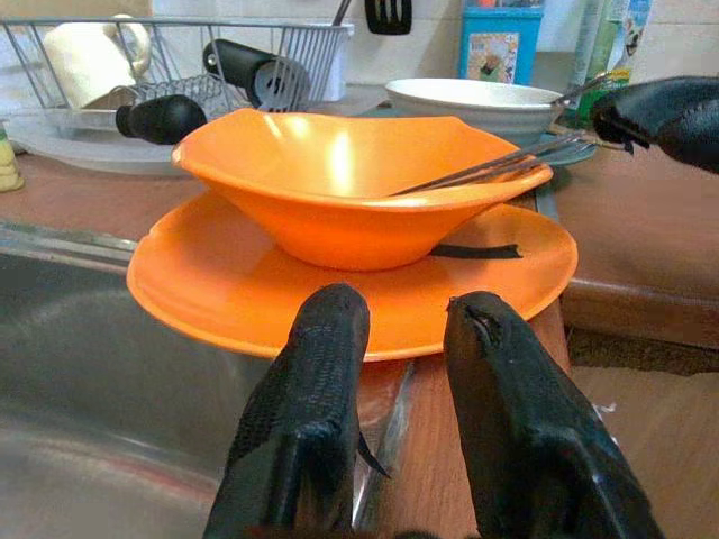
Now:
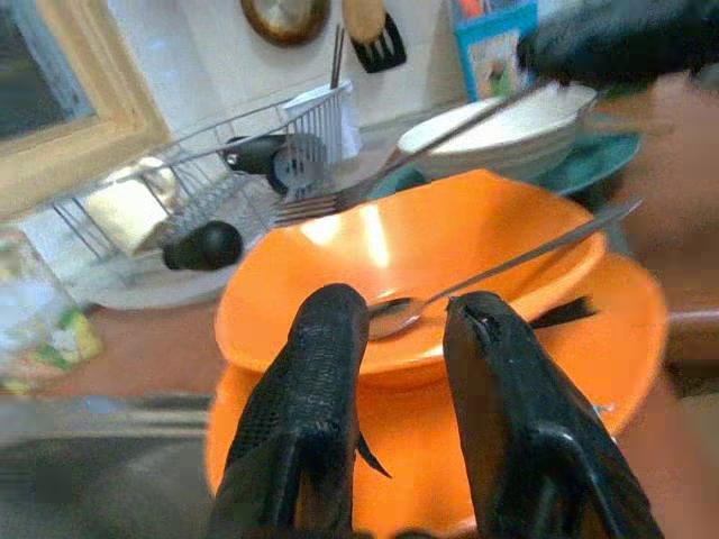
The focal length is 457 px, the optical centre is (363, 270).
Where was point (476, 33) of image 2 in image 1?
[482, 23]
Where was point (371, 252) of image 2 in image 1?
[333, 159]
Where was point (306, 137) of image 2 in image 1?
[294, 63]
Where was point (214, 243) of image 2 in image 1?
[177, 116]
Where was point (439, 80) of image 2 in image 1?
[434, 61]
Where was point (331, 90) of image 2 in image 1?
[333, 26]
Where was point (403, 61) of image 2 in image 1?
[406, 32]
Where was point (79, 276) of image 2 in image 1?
[12, 114]
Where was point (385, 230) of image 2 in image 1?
[353, 144]
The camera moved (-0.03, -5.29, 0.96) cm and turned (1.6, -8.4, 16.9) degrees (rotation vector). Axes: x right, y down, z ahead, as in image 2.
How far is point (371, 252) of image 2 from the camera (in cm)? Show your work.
In image 1: (333, 159)
Lens distortion: small
Without the rotation = (333, 159) rotated by (-1.6, 8.4, -16.9) degrees = (370, 176)
Disparity in y = 176 - 252 = -76 px
Pixels from centre = 176 - 270 = -94 px
Depth = (focal length × move down - pixels from centre × move ahead) / disparity = (457 × (-5.29) - (-94) × 0.96) / (-76) = (-2417.53 - (-90.24)) / (-76) = -2327.29 / (-76) = 30.6 cm
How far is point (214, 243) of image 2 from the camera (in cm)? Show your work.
In image 1: (177, 116)
Lens distortion: small
Without the rotation = (177, 116) rotated by (-1.6, 8.4, -16.9) degrees = (219, 185)
Disparity in y = 185 - 243 = -58 px
Pixels from centre = 185 - 270 = -85 px
Depth = (focal length × move down - pixels from centre × move ahead) / disparity = (457 × (-5.29) - (-85) × 0.96) / (-58) = (-2417.53 - (-81.6)) / (-58) = -2335.93 / (-58) = 40.3 cm
